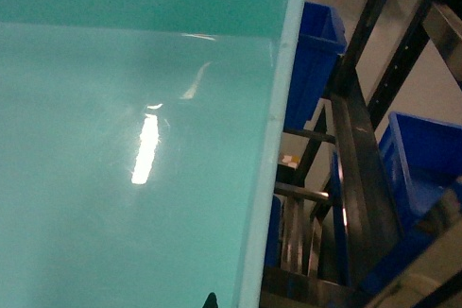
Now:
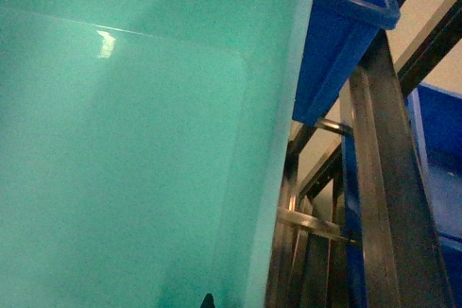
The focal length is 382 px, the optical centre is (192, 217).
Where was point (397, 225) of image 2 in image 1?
[364, 183]
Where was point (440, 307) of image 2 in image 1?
[389, 218]
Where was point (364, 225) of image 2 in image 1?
[342, 190]
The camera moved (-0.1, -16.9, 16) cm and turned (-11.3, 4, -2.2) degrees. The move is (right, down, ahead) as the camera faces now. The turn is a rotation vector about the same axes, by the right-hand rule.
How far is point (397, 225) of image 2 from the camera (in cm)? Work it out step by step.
Match in image 1: (364, 183)
Lens distortion: small
With the camera's turn undone = (364, 183) rotated by (11.3, -4, 2.2) degrees = (341, 113)
Shift in y = 113 - 225 = -112 px
Pixels from centre = 113 - 217 = -104 px
Depth = (focal length * move down - pixels from centre * move ahead) / shift = (382 * (-16.9) - (-104) * 16) / (-112) = (-6455.8 - (-1664)) / (-112) = -4791.8 / (-112) = 42.8 cm
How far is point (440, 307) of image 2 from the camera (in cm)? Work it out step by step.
Match in image 1: (389, 218)
Lens distortion: small
With the camera's turn undone = (389, 218) rotated by (11.3, -4, 2.2) degrees = (361, 150)
Shift in y = 150 - 307 = -157 px
Pixels from centre = 150 - 217 = -67 px
Depth = (focal length * move down - pixels from centre * move ahead) / shift = (382 * (-16.9) - (-67) * 16) / (-157) = (-6455.8 - (-1072)) / (-157) = -5383.8 / (-157) = 34.3 cm
